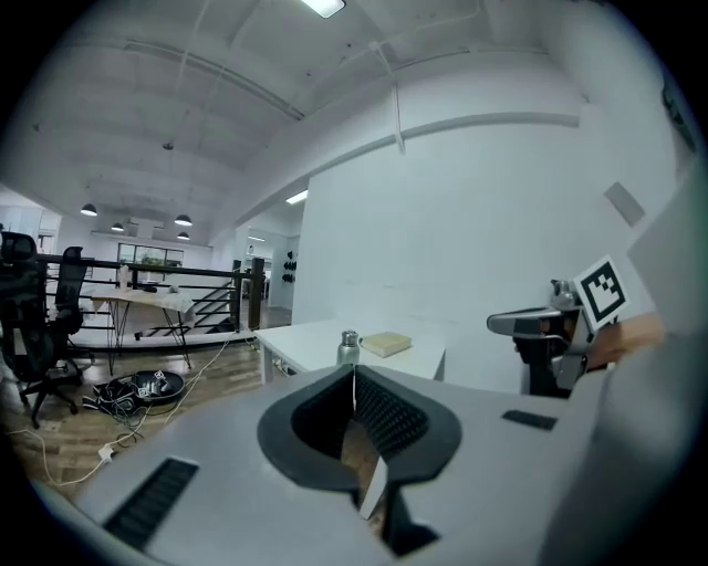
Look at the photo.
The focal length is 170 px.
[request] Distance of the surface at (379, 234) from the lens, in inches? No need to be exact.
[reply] 43 inches
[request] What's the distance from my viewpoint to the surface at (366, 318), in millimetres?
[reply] 1109 millimetres
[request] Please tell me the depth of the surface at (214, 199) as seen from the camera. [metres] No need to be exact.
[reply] 4.24 metres
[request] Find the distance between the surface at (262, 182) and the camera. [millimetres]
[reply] 2379 millimetres
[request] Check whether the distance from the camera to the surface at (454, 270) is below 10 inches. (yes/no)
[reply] no
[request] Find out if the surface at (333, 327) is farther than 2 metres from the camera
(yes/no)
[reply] no
